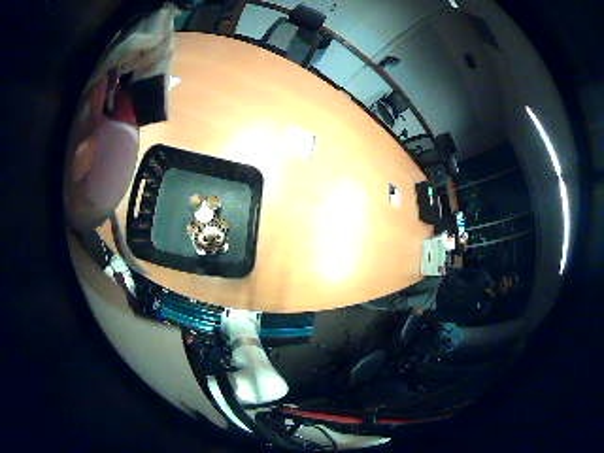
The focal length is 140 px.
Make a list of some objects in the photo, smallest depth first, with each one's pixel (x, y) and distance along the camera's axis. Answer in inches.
- plush tiger toy: [206, 231], 11.9 in
- black box: [429, 202], 43.8 in
- black office chair: [391, 106], 88.9 in

